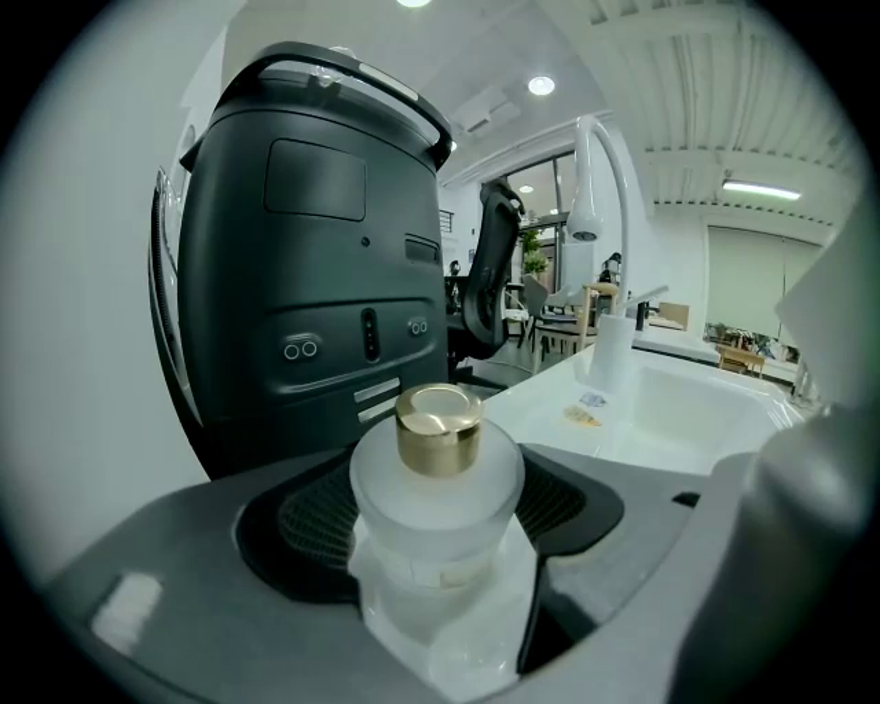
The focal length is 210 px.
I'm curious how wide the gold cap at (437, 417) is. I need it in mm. Something like 25 millimetres.
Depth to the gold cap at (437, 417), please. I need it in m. It's 0.061 metres away.
